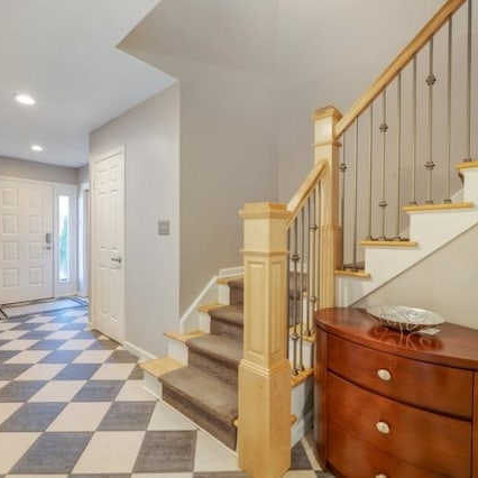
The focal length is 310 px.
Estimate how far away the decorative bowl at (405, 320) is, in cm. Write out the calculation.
Endpoints: (366, 312), (444, 320)
True span ~ 34.4 cm
Apparent span = sqrt((444 - 366)**2 + (320 - 312)**2) = 78 px
Depth = focal length * true span / apparent span = 310 * 34.4 / 78 = 136.7 cm
